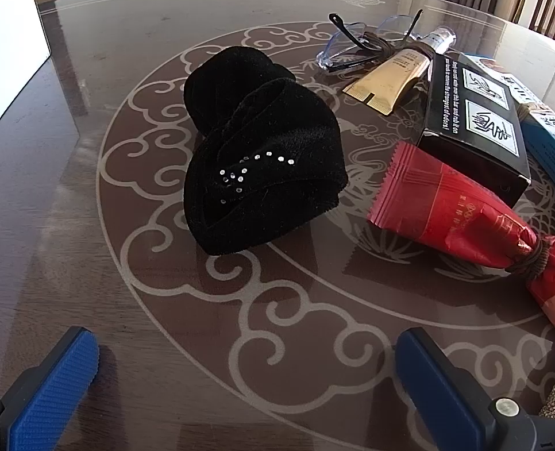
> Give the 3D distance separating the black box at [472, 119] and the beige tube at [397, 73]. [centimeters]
7.8
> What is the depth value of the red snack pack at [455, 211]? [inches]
4.9
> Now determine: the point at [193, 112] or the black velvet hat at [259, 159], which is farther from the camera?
point at [193, 112]
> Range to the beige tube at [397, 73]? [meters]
0.213
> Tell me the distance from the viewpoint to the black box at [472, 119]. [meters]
0.154
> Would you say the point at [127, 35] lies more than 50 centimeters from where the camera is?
No.
